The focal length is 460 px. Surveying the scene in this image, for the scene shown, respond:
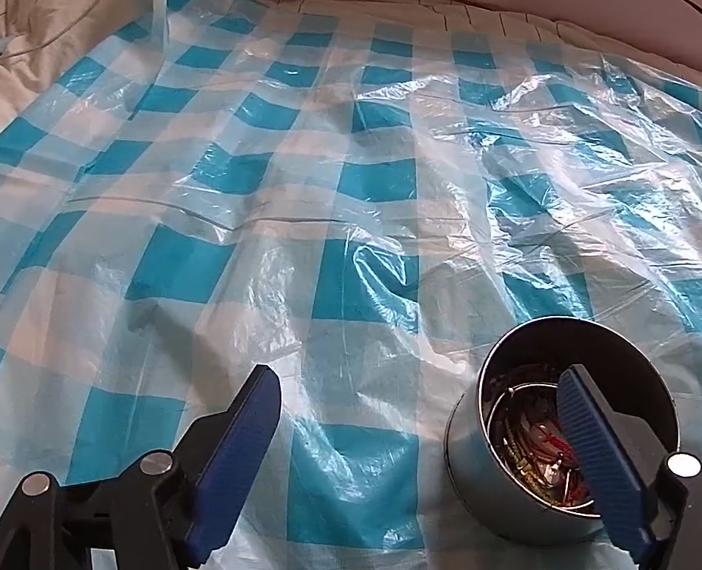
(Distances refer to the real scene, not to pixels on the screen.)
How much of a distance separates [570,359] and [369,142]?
24.9 cm

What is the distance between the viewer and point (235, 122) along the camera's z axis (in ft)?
1.24

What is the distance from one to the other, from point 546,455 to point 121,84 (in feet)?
1.53

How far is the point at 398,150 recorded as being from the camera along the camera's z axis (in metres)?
0.36

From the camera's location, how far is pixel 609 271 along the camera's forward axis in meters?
0.26

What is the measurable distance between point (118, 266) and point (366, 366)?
155 millimetres

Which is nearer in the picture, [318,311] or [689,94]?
[318,311]

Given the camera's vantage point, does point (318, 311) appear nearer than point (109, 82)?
Yes

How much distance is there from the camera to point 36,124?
1.008ft

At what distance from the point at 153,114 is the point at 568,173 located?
1.250ft

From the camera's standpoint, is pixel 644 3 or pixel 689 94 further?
pixel 644 3

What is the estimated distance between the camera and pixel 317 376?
0.21 m

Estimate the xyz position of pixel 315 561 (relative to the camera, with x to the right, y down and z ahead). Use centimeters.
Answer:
(-1.7, 10.7, 15.4)

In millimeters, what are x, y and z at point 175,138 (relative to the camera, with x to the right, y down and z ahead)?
(-149, -118, 348)

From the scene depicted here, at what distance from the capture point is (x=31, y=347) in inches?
7.81

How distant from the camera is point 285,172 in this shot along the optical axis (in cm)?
32.2

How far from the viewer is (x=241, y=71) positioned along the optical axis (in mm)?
462

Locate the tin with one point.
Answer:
(559, 438)
